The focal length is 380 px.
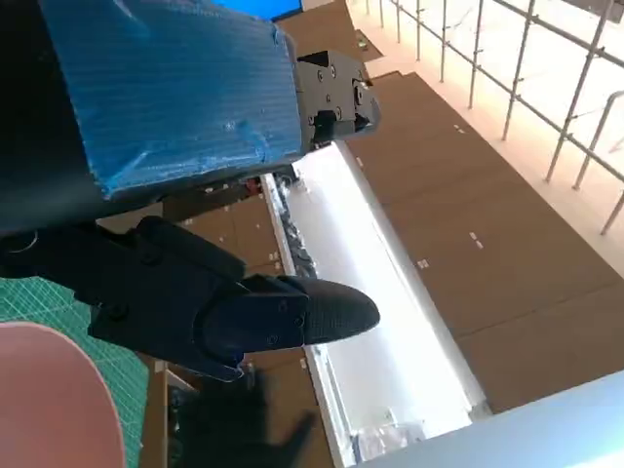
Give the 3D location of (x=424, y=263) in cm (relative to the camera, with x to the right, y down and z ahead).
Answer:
(62.7, 15.0, 210.6)

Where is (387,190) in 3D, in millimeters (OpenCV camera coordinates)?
(513, -306, 2555)

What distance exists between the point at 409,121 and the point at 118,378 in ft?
9.415

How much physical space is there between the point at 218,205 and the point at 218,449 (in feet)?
5.724

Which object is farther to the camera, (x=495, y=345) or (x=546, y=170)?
(x=546, y=170)

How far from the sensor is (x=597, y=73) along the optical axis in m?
2.661

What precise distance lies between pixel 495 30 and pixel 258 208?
268.3 centimetres

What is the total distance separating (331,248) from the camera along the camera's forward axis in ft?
8.534

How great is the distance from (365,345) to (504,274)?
805 mm

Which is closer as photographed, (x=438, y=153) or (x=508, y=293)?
(x=508, y=293)

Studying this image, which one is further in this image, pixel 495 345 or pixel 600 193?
pixel 600 193

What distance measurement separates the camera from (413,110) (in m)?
3.035

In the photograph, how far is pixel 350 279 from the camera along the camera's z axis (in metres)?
2.394

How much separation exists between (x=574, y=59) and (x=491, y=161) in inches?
47.47

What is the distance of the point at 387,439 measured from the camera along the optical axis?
1.733m

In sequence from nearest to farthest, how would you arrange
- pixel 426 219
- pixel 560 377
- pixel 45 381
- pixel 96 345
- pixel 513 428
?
pixel 45 381 < pixel 96 345 < pixel 513 428 < pixel 560 377 < pixel 426 219

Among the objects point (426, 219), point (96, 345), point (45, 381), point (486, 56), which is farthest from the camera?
point (486, 56)

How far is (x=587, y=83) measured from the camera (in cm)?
273.1

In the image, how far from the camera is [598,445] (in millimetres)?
819

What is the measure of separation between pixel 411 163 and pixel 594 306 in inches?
54.31

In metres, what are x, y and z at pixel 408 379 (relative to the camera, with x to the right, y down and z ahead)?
(0.484, 0.712, 1.893)

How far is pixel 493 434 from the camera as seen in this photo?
34.11 inches

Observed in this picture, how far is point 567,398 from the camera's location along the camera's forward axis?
0.897m
